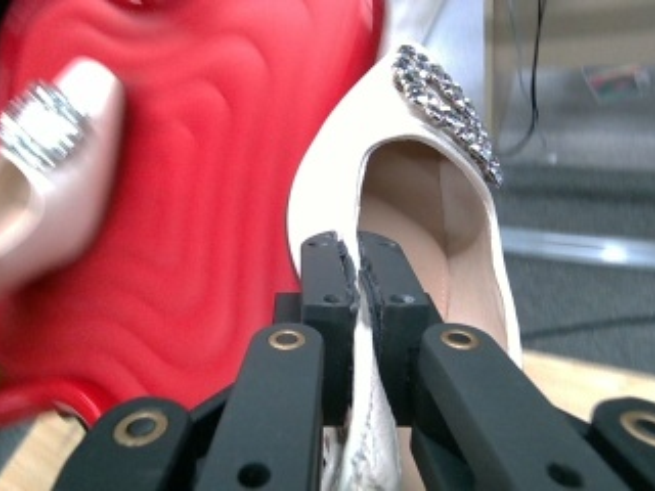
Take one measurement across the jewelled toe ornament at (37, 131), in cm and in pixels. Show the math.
Actual size: about 4.1 cm
Opposite edges: (14, 155), (68, 101)
Apparent size = sqrt((68 - 14)^2 + (155 - 101)^2) = 76 px
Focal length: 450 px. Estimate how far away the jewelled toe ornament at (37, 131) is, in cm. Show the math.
Depth = focal length * actual size / apparent size = 450 * 4.1 / 76 = 24.3 cm
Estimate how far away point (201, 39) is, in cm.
24.5
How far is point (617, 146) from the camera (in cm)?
146.8
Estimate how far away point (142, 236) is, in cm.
24.9
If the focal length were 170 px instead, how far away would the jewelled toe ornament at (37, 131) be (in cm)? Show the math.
Depth = focal length * actual size / apparent size = 170 * 4.1 / 76 = 9.2 cm
